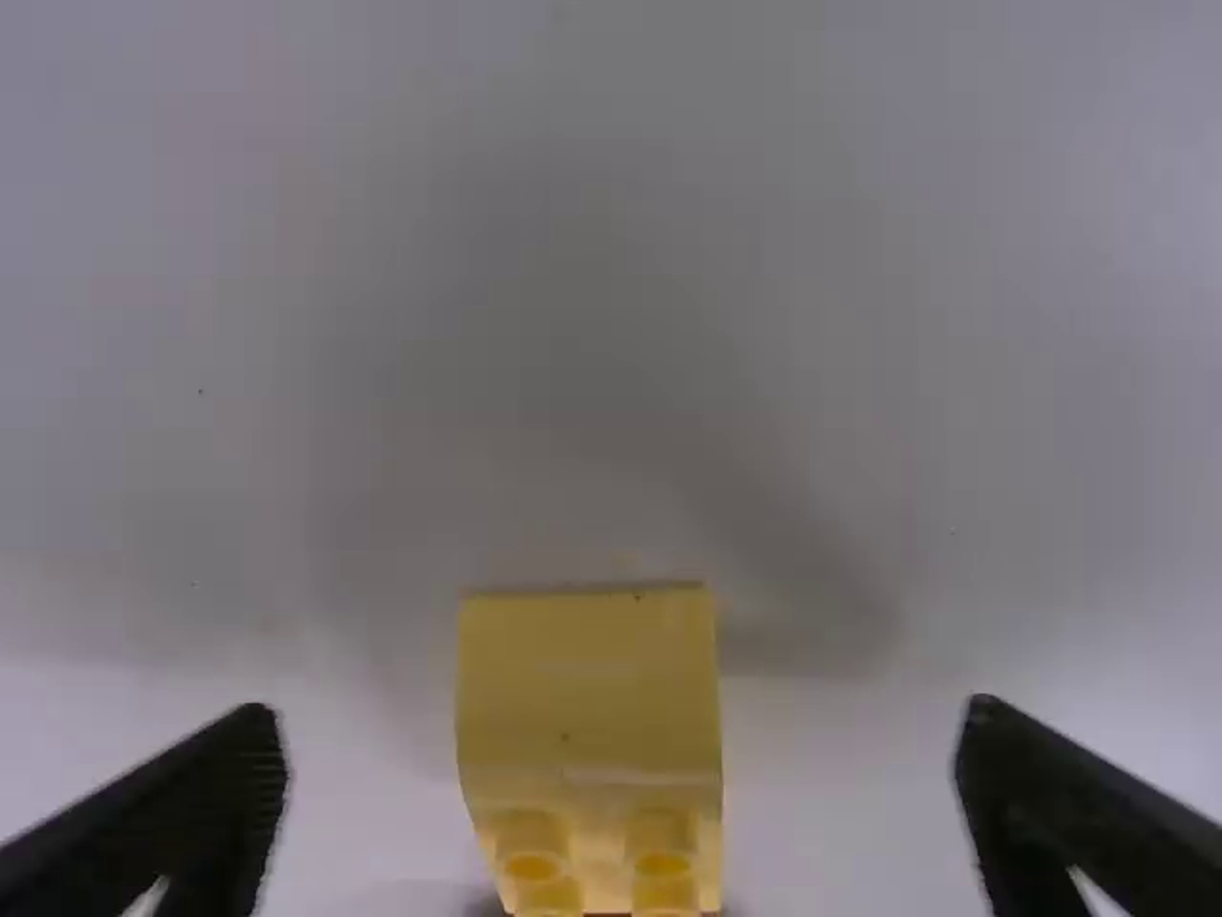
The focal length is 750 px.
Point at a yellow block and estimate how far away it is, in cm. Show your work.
Location: (587, 721)
Edges: (459, 750), (720, 750)
Size in the image = 720 − 459 = 261 px
Actual size ≈ 3.0 cm
Distance = focal length × actual size / size in the image = 750 × 3.0 / 261 = 8.6 cm
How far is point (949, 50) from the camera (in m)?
0.06
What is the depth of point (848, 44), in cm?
6.1
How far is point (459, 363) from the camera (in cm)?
7.9
